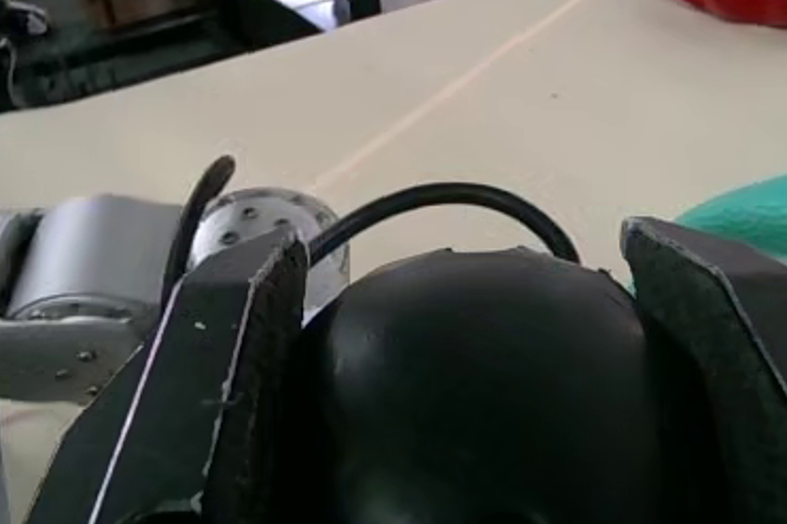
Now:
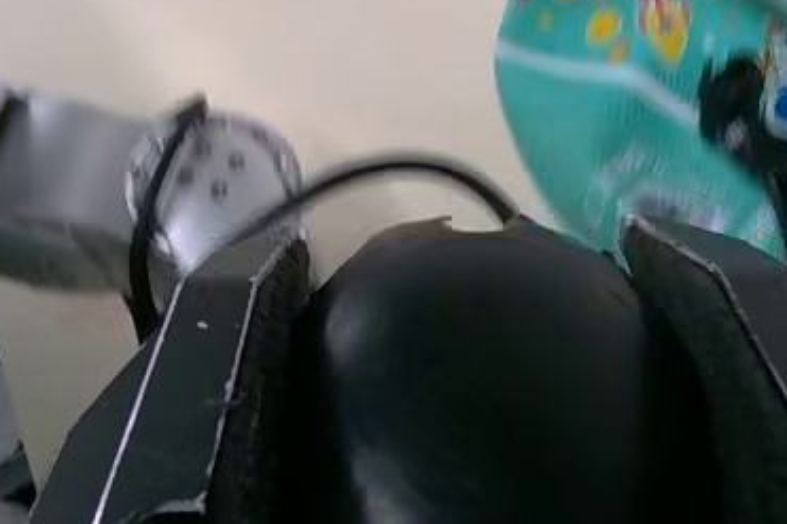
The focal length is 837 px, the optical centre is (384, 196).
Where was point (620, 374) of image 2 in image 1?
on the gripper
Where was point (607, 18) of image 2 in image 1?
hidden
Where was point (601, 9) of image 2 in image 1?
hidden
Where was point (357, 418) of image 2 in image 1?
on the gripper
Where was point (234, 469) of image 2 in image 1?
on the gripper
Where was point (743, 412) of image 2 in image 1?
on the gripper
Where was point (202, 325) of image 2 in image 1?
on the gripper
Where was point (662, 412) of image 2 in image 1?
on the gripper
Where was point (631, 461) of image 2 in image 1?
on the gripper
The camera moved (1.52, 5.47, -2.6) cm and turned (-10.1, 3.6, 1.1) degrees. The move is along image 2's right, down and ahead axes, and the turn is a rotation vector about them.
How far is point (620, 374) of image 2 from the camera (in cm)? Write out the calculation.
In image 1: it moves with the camera, so can't triangulate
Estimated depth: about 7.2 cm
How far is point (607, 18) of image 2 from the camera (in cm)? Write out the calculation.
In image 1: hidden, so can't triangulate
Estimated depth: about 28.1 cm
